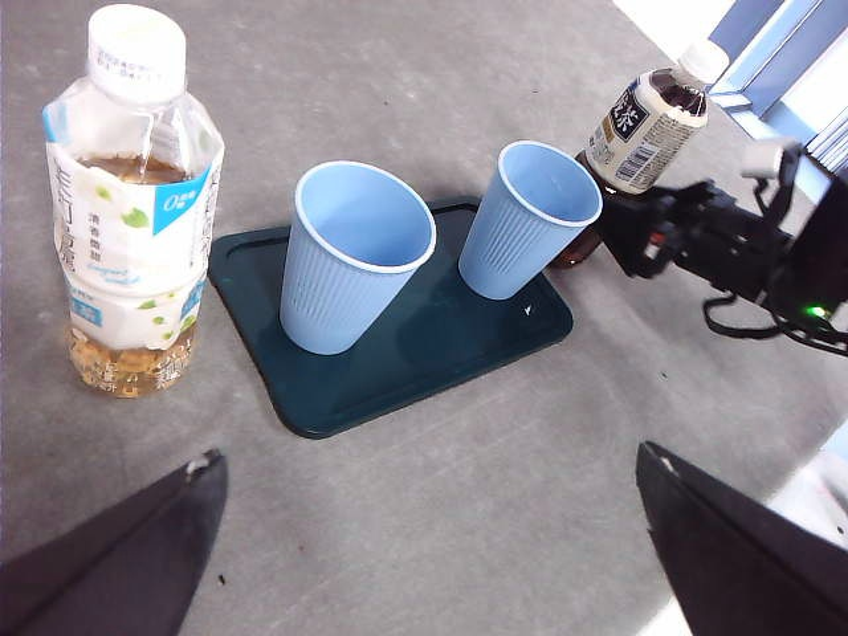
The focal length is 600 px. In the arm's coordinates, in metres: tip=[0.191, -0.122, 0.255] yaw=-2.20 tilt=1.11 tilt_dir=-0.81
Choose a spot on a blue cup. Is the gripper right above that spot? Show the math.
Blue cup: at (543, 198)
Going straight down, the gripper lands: below the picture
Offset right in the picture ≈ 0.145 m
Offset up in the picture ≈ 0.332 m
Picture right, in the arm's axes = (cos(yaw), sin(yaw)) = (cos(-2.20), sin(-2.20)) = (-0.589, -0.808)
Picture up, in the arm's axes = (-sin(yaw), cos(yaw)) = (0.808, -0.589)
Move = offset right × picture right + offset up × picture up = 0.145 × (-0.589, -0.808) + 0.332 × (0.808, -0.589) = (0.183, -0.313) m
Target = tip + move = (0.191, -0.122) + (0.183, -0.313) = (0.374, -0.435) m
Distance to move = √(0.183² + (-0.313)²) = 0.363 m
Lined up (within 0.02 m)? 0.363 ≥ 0.02, so no
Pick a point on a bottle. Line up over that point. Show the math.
Bottle: at (134, 145)
Going straight down, the gripper lands: below the picture
Offset right in the picture ≈ -0.099 m
Offset up in the picture ≈ 0.134 m
Picture right, in the arm's axes = (cos(yaw), sin(yaw)) = (cos(-2.20), sin(-2.20)) = (-0.589, -0.808)
Picture up, in the arm's axes = (-sin(yaw), cos(yaw)) = (0.808, -0.589)
Move = offset right × picture right + offset up × picture up = -0.099 × (-0.589, -0.808) + 0.134 × (0.808, -0.589) = (0.167, 0.001) m
Target = tip + move = (0.191, -0.122) + (0.167, 0.001) = (0.358, -0.121) m
Distance to move = √(0.167² + 0.001²) = 0.167 m
Lined up before the move (within 0.02 m)? 0.167 ≥ 0.02, so no
